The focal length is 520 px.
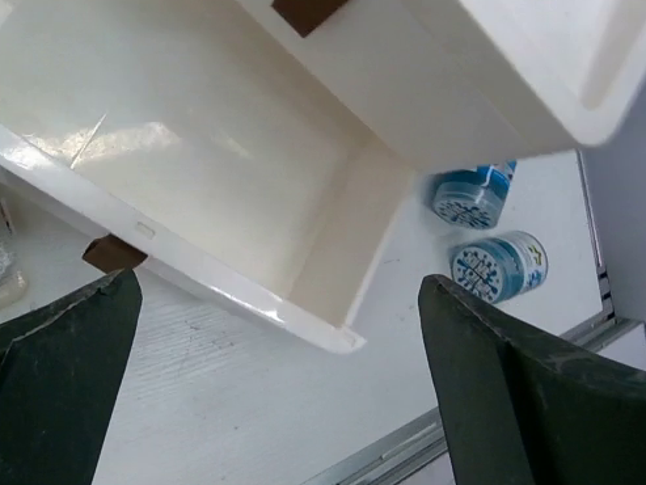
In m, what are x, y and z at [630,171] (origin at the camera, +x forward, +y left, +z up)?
(0.705, -0.413, 0.096)

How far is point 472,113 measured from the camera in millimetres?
232

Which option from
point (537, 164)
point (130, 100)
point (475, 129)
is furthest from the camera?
point (537, 164)

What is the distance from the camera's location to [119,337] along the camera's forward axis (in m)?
0.134

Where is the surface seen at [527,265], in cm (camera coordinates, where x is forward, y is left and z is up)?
(50.4, -19.5, -2.2)

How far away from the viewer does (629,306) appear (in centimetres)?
75.8

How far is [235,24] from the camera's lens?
31.0 cm

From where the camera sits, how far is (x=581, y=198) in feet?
2.225

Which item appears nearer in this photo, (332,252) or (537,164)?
(332,252)

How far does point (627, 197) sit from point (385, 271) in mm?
432

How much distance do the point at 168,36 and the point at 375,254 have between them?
0.565 feet

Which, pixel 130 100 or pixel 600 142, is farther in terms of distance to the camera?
pixel 130 100

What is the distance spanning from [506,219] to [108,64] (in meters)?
0.461

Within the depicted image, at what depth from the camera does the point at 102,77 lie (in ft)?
0.882

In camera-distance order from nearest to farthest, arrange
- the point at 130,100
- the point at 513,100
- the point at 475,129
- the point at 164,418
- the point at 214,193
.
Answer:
the point at 513,100
the point at 475,129
the point at 130,100
the point at 214,193
the point at 164,418

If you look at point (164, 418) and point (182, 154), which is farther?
point (164, 418)

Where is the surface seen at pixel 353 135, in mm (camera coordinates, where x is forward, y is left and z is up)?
(359, -21, 75)

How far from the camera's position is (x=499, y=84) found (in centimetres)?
20.8

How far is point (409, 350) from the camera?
504mm

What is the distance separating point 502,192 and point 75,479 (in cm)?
45.2

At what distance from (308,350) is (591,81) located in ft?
0.959

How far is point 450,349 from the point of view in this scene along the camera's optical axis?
123 mm

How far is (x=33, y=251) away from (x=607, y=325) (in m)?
0.719
